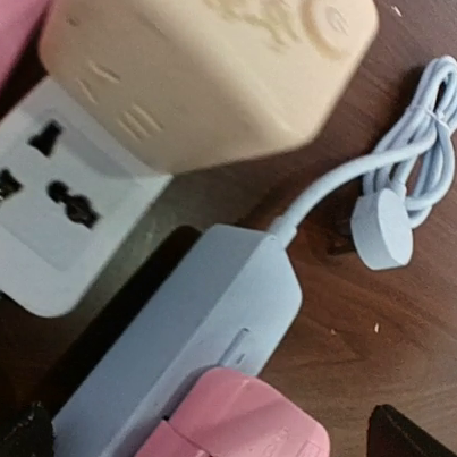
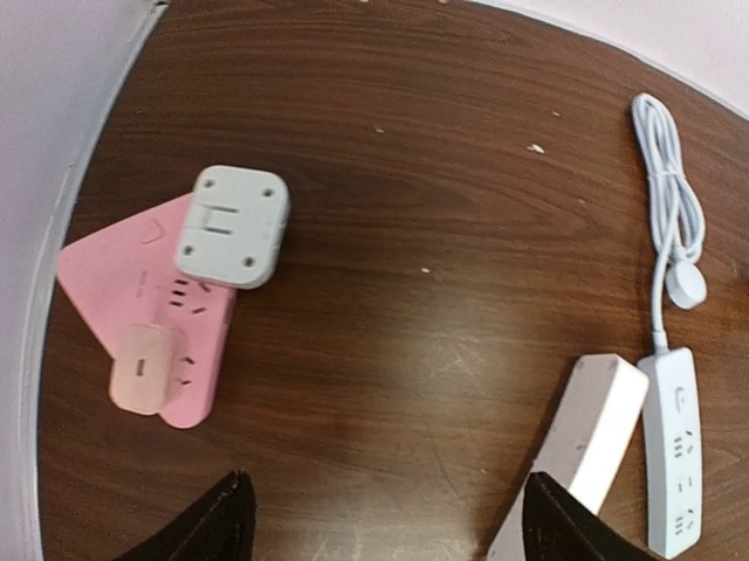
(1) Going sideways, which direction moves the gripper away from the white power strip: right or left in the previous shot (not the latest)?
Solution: right
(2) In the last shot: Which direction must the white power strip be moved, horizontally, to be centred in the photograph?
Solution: left
